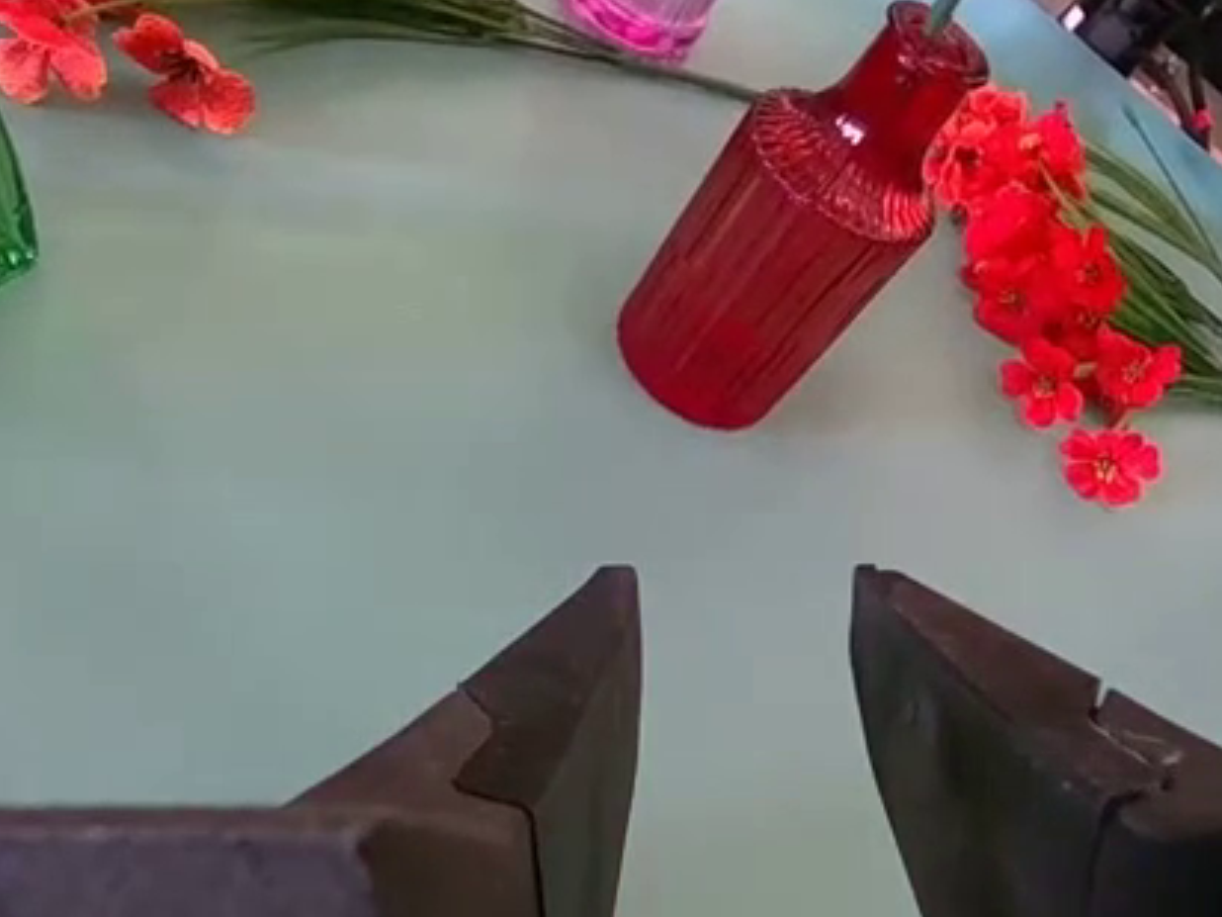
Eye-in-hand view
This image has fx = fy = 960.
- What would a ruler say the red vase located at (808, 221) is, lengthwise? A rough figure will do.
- Around 5 in.
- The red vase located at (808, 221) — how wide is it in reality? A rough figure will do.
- Around 2 in.
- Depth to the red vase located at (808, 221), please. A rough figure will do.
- Around 10 in.
